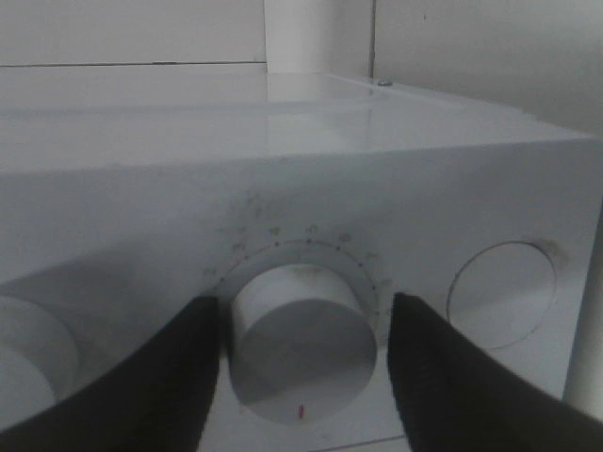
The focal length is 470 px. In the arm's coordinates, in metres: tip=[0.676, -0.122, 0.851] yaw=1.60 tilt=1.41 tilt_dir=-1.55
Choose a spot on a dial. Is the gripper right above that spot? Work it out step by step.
Dial: at (300, 283)
Going straight down, the gripper lands at: (302, 330)
Offset right in the image: about 0.002 m
Offset up in the image: about 0.015 m
Image right, in the arm's axes = (cos(yaw), sin(yaw)) = (cos(1.60), sin(1.60)) = (-0.029, 1.000)
Image up, in the arm's axes = (-sin(yaw), cos(yaw)) = (-1.000, -0.029)
Move = offset right * image right + offset up * image up = 0.002 * (-0.029, 1.000) + 0.015 * (-1.000, -0.029) = (-0.015, 0.002) m
Goal = tip + move = (0.676, -0.122) + (-0.015, 0.002) = (0.661, -0.120) m
Distance to move = sqrt((-0.015)^2 + 0.002^2) = 0.015 m
Lined up (within 0.02 m)? 0.015 < 0.02, so yes
